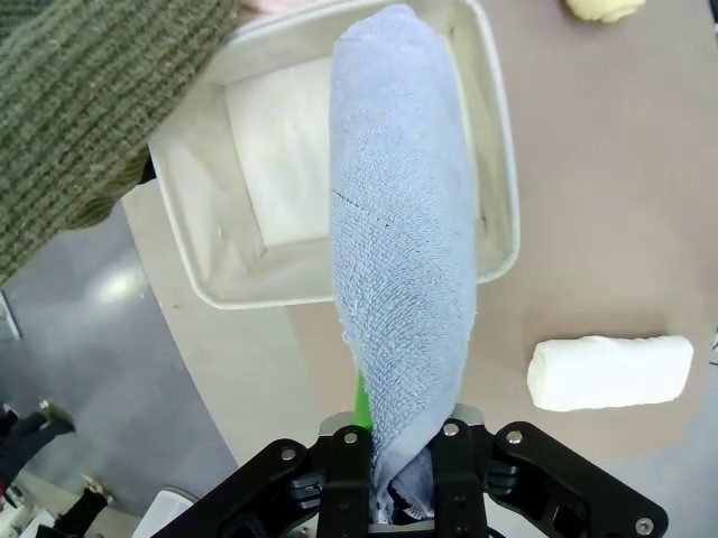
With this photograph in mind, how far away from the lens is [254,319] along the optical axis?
158.9 centimetres

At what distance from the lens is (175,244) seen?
5.053ft

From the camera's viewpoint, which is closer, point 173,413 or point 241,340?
point 241,340

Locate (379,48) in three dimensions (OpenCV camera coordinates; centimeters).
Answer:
(1.0, -9.4, 15.3)

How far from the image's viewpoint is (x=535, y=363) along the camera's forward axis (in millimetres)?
431

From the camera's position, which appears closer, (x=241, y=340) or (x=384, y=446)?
(x=384, y=446)

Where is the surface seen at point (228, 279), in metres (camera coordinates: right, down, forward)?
(-0.127, 0.007, 0.388)

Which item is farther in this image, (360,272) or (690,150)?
(690,150)

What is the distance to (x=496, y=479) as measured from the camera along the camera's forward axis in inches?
3.85

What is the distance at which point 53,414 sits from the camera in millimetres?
2413

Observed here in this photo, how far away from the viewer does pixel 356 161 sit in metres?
0.138

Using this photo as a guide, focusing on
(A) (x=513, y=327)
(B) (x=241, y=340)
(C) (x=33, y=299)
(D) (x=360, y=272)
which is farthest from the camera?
(C) (x=33, y=299)

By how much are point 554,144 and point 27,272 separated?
258.5cm

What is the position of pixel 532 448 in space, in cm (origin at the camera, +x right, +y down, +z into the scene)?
(4.6, 4.6, 9.3)

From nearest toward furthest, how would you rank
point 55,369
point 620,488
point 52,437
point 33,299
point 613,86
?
point 620,488 < point 613,86 < point 33,299 < point 55,369 < point 52,437

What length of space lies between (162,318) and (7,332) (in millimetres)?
1718

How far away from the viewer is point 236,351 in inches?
65.98

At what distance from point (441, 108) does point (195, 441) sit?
235.7 centimetres

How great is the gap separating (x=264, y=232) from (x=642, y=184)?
0.437m

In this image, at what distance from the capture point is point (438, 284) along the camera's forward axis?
124 millimetres

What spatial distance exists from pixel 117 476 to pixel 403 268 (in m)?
3.503

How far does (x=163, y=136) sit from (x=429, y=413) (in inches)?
12.70

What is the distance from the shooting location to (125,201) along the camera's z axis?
1.511 metres
